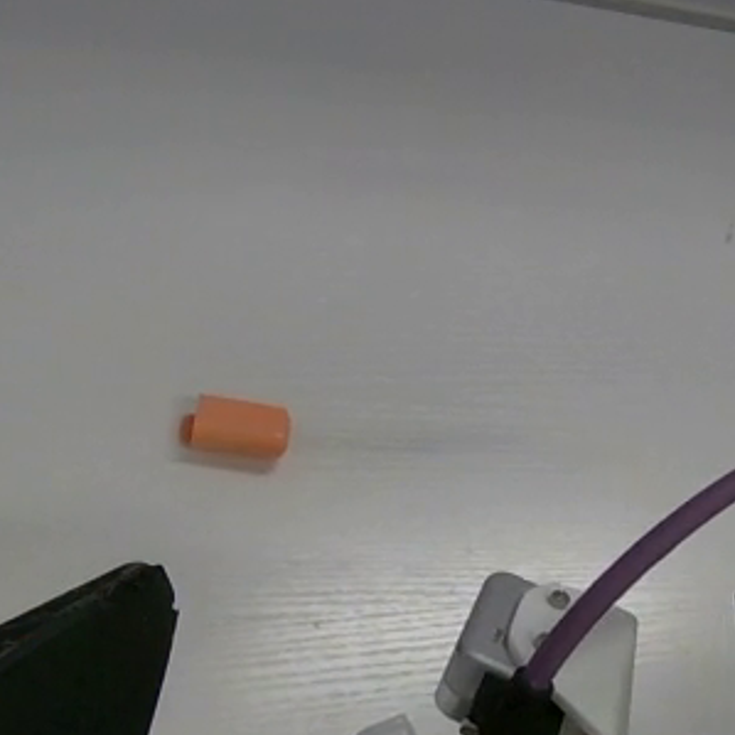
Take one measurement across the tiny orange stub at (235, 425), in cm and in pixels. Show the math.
True span ≈ 4.3 cm
Endpoints: (184, 419), (289, 433)
Span in the image = √((289 − 184)² + (433 − 419)²) = 106 px
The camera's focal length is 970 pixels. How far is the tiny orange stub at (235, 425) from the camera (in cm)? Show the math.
Distance = focal length × true span ÷ span in the image = 970 × 4.3 ÷ 106 = 39.3 cm
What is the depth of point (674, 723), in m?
0.43
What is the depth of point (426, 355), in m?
0.47
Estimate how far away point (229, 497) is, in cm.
40.4
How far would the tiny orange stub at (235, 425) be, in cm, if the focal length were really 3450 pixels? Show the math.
Distance = focal length × true span ÷ span in the image = 3450 × 4.3 ÷ 106 = 140.0 cm
